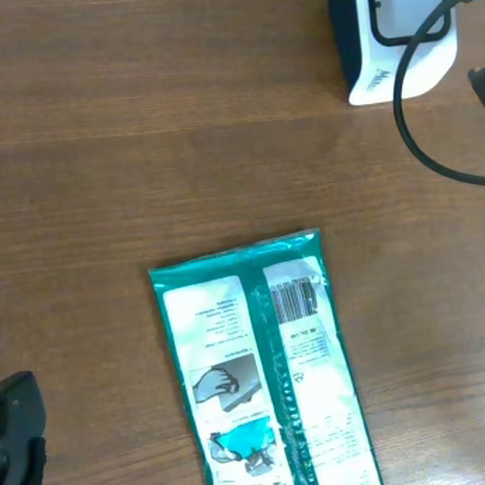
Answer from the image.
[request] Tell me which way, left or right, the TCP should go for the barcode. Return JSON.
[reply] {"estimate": "right"}
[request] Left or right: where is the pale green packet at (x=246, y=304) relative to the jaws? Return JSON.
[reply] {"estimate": "left"}
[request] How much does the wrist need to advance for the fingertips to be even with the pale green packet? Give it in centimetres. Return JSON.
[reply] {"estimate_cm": 22.8}
